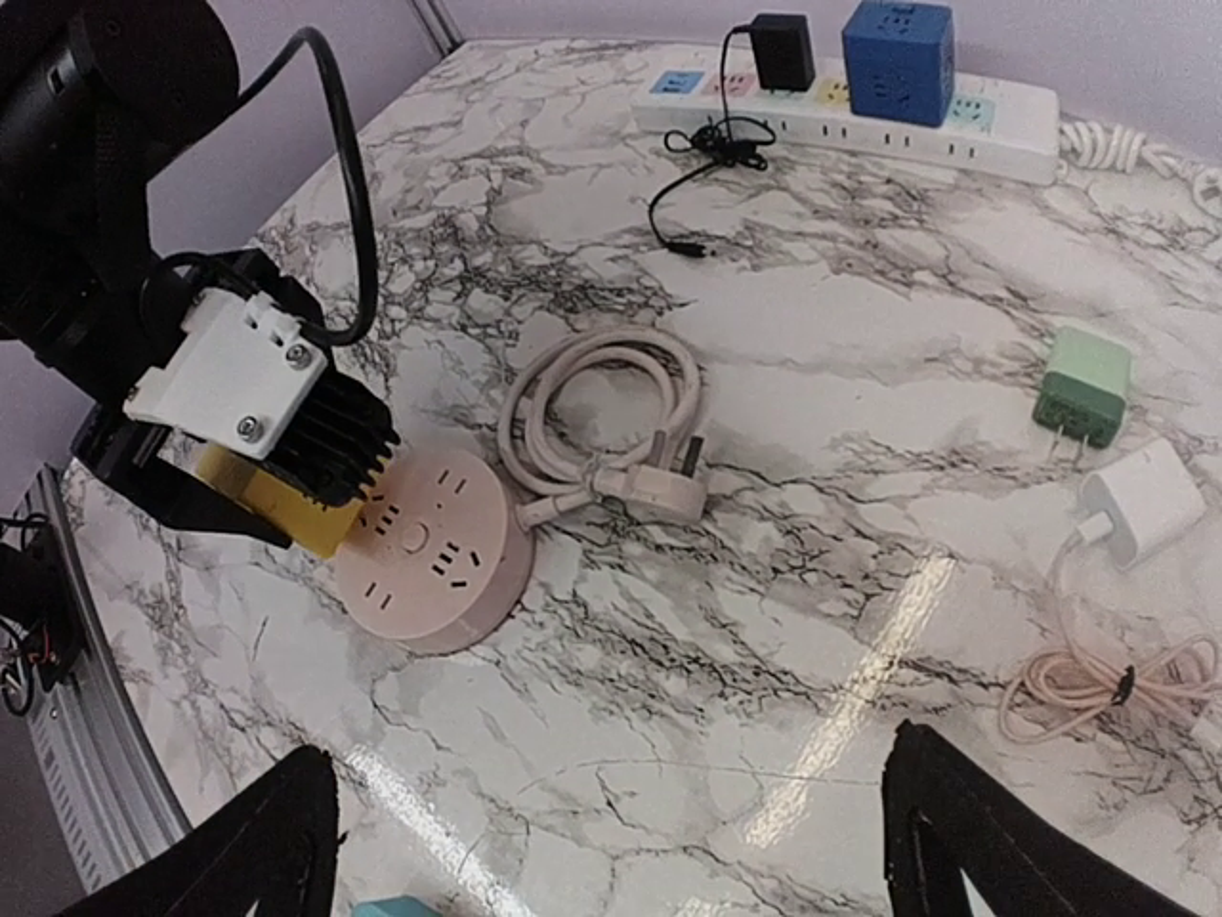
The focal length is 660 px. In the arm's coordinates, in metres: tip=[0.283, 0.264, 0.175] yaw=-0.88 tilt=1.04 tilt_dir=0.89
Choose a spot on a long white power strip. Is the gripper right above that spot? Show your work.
Long white power strip: at (841, 111)
Where the gripper would land: (736, 802)
Error right in the picture ≈ 0.123 m
Error up in the picture ≈ 0.370 m
Picture right, in the arm's axes = (cos(yaw), sin(yaw)) = (cos(-0.88), sin(-0.88)) = (0.637, -0.771)
Picture up, in the arm's axes = (-sin(yaw), cos(yaw)) = (0.771, 0.637)
Move = error right × picture right + error up × picture up = 0.123 × (0.637, -0.771) + 0.370 × (0.771, 0.637) = (0.364, 0.141) m
New position = tip + move = (0.283, 0.264) + (0.364, 0.141) = (0.647, 0.405) m
Distance to move = √(0.364² + 0.141²) = 0.390 m
Lined up (within 0.02 m)? 0.390 ≥ 0.02, so no
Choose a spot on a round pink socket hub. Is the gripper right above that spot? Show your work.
Round pink socket hub: at (426, 554)
Where the gripper would land: (736, 802)
Error right in the picture ≈ -0.130 m
Error up in the picture ≈ 0.114 m
Picture right, in the arm's axes = (cos(yaw), sin(yaw)) = (cos(-0.88), sin(-0.88)) = (0.637, -0.771)
Picture up, in the arm's axes = (-sin(yaw), cos(yaw)) = (0.771, 0.637)
Move = error right × picture right + error up × picture up = -0.130 × (0.637, -0.771) + 0.114 × (0.771, 0.637) = (0.005, 0.173) m
New position = tip + move = (0.283, 0.264) + (0.005, 0.173) = (0.288, 0.437) m
Distance to move = √(0.005² + 0.173²) = 0.173 m
Lined up (within 0.02 m)? 0.173 ≥ 0.02, so no
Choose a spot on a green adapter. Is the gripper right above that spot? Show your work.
Green adapter: at (1087, 384)
Where the gripper would land: (736, 802)
Error right in the picture ≈ 0.180 m
Error up in the picture ≈ 0.141 m
Picture right, in the arm's axes = (cos(yaw), sin(yaw)) = (cos(-0.88), sin(-0.88)) = (0.637, -0.771)
Picture up, in the arm's axes = (-sin(yaw), cos(yaw)) = (0.771, 0.637)
Move = error right × picture right + error up × picture up = 0.180 × (0.637, -0.771) + 0.141 × (0.771, 0.637) = (0.223, -0.049) m
New position = tip + move = (0.283, 0.264) + (0.223, -0.049) = (0.506, 0.215) m
Distance to move = √(0.223² + (-0.049)²) = 0.228 m
Lined up (within 0.02 m)? 0.228 ≥ 0.02, so no
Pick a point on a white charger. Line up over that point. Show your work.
White charger: at (1140, 501)
Where the gripper would land: (736, 802)
Error right in the picture ≈ 0.183 m
Error up in the picture ≈ 0.083 m
Picture right, in the arm's axes = (cos(yaw), sin(yaw)) = (cos(-0.88), sin(-0.88)) = (0.637, -0.771)
Picture up, in the arm's axes = (-sin(yaw), cos(yaw)) = (0.771, 0.637)
Move = error right × picture right + error up × picture up = 0.183 × (0.637, -0.771) + 0.083 × (0.771, 0.637) = (0.181, -0.088) m
New position = tip + move = (0.283, 0.264) + (0.181, -0.088) = (0.464, 0.176) m
Distance to move = √(0.181² + (-0.088)²) = 0.201 m
Lined up before the move (within 0.02 m)? 0.201 ≥ 0.02, so no
